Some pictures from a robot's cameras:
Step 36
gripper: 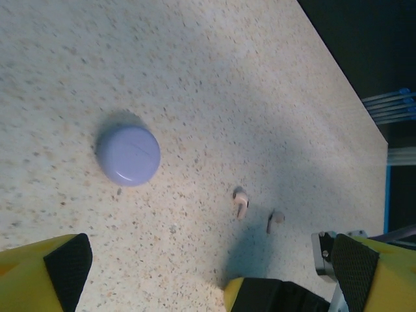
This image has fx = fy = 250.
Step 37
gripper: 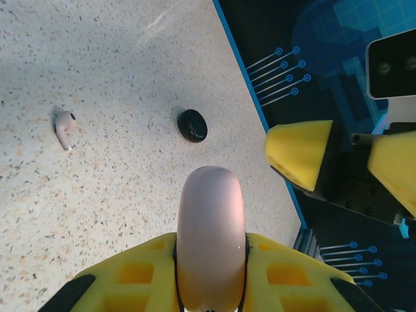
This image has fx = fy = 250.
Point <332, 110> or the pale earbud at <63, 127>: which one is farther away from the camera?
point <332, 110>
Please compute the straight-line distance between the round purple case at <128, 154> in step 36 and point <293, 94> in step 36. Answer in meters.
0.303
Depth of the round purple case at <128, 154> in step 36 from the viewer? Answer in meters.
0.191
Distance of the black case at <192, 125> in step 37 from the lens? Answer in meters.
0.345
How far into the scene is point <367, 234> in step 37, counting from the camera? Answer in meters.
0.631
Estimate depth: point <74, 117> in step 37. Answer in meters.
0.210
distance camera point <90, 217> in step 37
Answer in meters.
0.211
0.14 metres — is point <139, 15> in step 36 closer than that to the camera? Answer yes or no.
No
